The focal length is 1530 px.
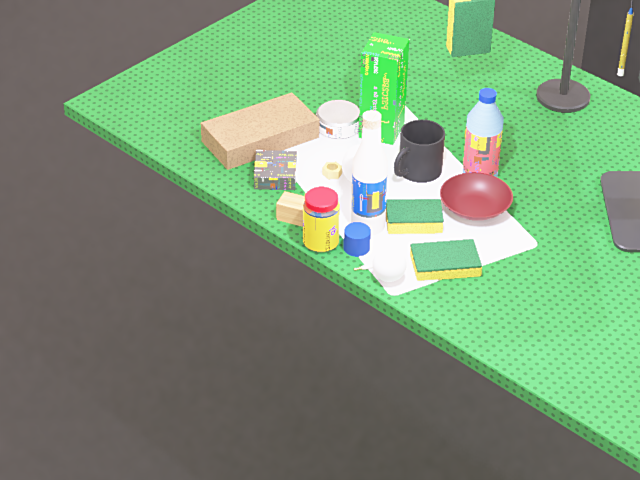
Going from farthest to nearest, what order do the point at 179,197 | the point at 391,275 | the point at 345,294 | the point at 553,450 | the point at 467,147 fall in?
the point at 179,197
the point at 345,294
the point at 553,450
the point at 467,147
the point at 391,275

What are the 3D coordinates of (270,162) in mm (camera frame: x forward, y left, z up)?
(2748, 89, 139)

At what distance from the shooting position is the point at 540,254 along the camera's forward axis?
2.606 meters

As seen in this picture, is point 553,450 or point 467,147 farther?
point 553,450

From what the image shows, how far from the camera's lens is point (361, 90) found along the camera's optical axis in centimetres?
278.5

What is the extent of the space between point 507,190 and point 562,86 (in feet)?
1.126

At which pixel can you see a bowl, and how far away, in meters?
(476, 196), 2.719 meters

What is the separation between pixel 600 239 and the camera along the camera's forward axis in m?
2.638

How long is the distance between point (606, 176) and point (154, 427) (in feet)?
3.963

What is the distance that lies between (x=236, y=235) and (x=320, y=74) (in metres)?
0.964

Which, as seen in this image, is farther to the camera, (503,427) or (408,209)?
(503,427)

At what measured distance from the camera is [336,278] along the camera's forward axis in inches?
101.40

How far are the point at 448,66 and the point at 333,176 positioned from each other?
1.433 ft

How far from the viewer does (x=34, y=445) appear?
3.347 m

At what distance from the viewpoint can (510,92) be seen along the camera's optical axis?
2977 mm

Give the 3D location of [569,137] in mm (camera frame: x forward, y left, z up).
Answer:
(2865, -466, 192)

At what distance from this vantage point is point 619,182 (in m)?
2.745

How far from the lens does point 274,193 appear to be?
8.944 feet
